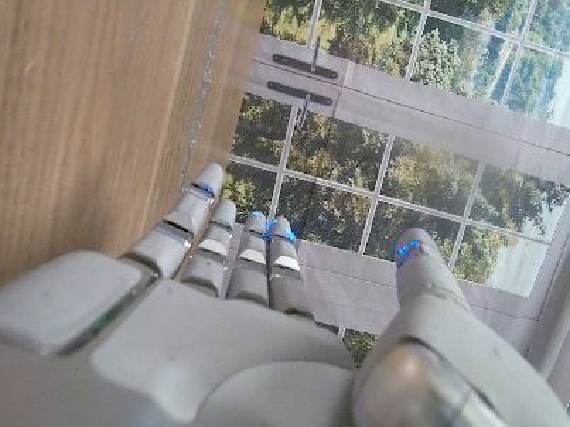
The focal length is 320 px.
<question>Quick one: depth of the point at (241,126) (inches)? A rough figure will do. Use a full sentence.</question>
<answer>By my estimate, the point at (241,126) is 24 inches from the camera.</answer>
<question>Compute the depth of the point at (54,180) in camera coordinates. Answer in inches. A rough figure will do. Use a full sentence.</question>
<answer>From the lens, the point at (54,180) is about 6 inches away.</answer>
<question>Of the point at (560,242) and the point at (77,78), which sits deeper in the scene? Use a full sentence.</question>
<answer>Between the point at (560,242) and the point at (77,78), the more distant from the lens is the point at (560,242).</answer>
<question>How far off is the point at (123,355) from whoever took this picture (inches)? A rough figure will do. Use a full sentence.</question>
<answer>In this image, the depth of the point at (123,355) is roughly 2 inches.</answer>
<question>Estimate the true distance between the point at (241,126) and the point at (109,279). Answer in inches. A rough figure will do. Use a full sentence.</question>
<answer>The real-world distance between the point at (241,126) and the point at (109,279) is approximately 22 inches.</answer>
<question>If you stretched a string from the point at (123,355) straight to the point at (471,84), how long would it be (inches)? A rough figure will do. Use a full sentence.</question>
<answer>From the point at (123,355) to the point at (471,84) it is 28 inches.</answer>
<question>What's the depth to the point at (109,279) (inches)? A rough figure will do. Use a full sentence.</question>
<answer>Measured from the camera, the point at (109,279) is 3 inches away.</answer>
<question>Find the real distance, not the image one, between the point at (560,242) and the point at (77,78). Answer in inches. A rough figure will do. Use a full sentence.</question>
<answer>The point at (560,242) and the point at (77,78) are 33 inches apart.</answer>
